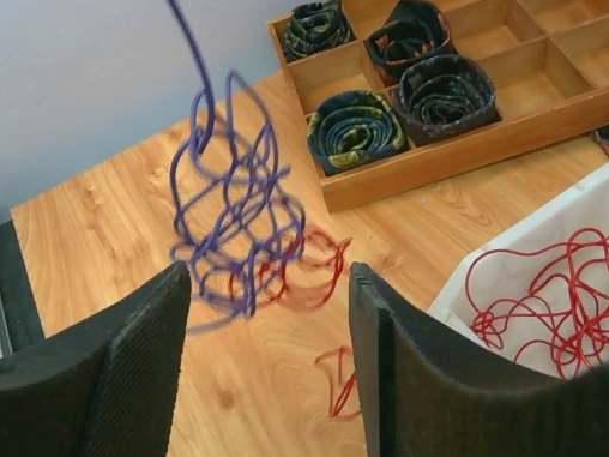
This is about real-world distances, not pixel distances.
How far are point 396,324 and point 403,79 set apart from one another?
418 mm

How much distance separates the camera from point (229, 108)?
62.1 centimetres

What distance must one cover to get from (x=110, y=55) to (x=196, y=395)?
0.397 m

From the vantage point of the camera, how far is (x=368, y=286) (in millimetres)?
120

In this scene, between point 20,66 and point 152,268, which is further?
point 20,66

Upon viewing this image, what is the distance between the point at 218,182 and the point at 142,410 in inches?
18.47

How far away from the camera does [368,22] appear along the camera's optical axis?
60.3cm

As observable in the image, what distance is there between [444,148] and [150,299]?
1.276ft

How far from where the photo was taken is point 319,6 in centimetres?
56.7

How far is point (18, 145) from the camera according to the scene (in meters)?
0.587

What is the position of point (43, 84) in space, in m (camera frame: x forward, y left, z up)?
(0.559, 0.291, 0.161)

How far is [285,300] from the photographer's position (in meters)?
0.446

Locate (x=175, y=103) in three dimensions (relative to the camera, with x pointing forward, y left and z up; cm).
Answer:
(66.2, 16.8, 16.3)

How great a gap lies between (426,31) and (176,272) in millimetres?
462

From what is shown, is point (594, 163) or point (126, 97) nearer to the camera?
point (594, 163)

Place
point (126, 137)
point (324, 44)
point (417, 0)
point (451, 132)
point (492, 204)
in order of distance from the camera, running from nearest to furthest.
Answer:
point (451, 132) → point (492, 204) → point (417, 0) → point (324, 44) → point (126, 137)

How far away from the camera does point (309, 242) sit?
480mm

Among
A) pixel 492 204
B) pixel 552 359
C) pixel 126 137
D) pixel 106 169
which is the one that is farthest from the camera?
pixel 126 137

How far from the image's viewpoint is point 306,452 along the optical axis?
14.42 inches

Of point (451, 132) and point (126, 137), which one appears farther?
point (126, 137)

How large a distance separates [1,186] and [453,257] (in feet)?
1.720

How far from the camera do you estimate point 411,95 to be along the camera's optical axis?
48.6 centimetres

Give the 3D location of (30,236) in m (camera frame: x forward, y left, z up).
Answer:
(0.546, 0.295, -0.009)
